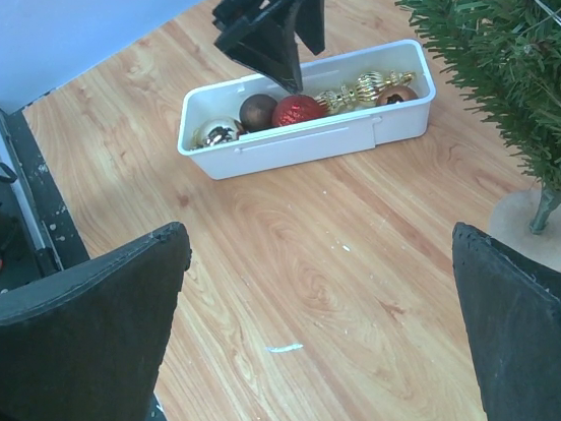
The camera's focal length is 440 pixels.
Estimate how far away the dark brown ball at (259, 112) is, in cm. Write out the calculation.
True size ≈ 3.8 cm
Edge pixels: (240, 109), (272, 115)
Size in pixels = √((272 - 240)² + (115 - 109)²) = 33 px
Depth = focal length × true size / size in pixels = 440 × 3.8 / 33 = 50.7 cm
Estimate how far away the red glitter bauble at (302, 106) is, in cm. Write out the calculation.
True size ≈ 5.1 cm
Edge pixels: (272, 114), (319, 103)
Size in pixels = √((319 - 272)² + (114 - 103)²) = 48 px
Depth = focal length × true size / size in pixels = 440 × 5.1 / 48 = 46.8 cm
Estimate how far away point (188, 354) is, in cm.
39.2
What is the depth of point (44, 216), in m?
0.54
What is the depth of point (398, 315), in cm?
37.5
